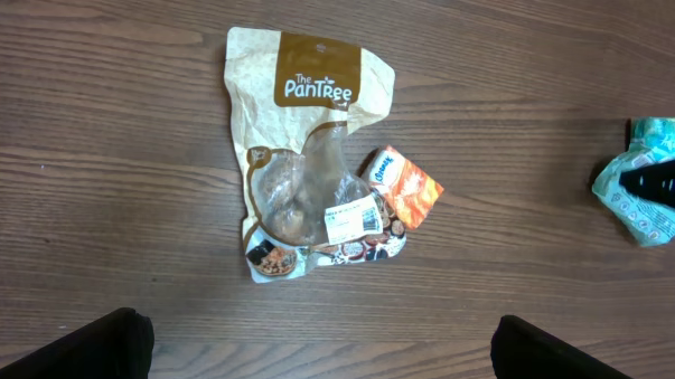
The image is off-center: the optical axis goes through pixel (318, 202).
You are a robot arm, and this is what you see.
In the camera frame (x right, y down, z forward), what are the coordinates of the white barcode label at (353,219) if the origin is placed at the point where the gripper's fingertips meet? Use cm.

3.1, -1.9, 21.3

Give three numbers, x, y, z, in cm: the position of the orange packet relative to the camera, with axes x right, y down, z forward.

8.9, -1.1, 35.0

